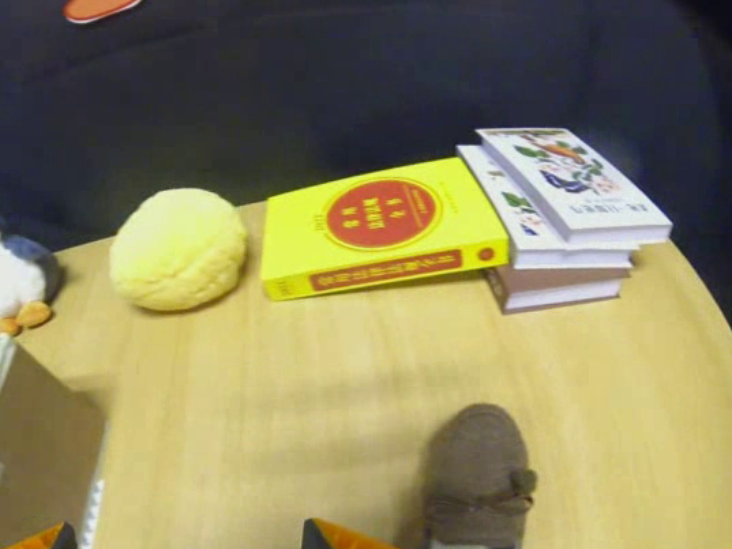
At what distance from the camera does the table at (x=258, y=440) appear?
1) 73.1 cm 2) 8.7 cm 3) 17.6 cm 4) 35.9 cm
4
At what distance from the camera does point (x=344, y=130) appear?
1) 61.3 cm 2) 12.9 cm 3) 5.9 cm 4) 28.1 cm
1
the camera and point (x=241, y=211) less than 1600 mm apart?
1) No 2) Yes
2
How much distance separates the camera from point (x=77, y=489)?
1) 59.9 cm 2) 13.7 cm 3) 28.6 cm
3
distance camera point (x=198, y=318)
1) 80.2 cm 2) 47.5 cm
2
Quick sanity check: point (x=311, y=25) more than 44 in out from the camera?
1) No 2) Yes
1
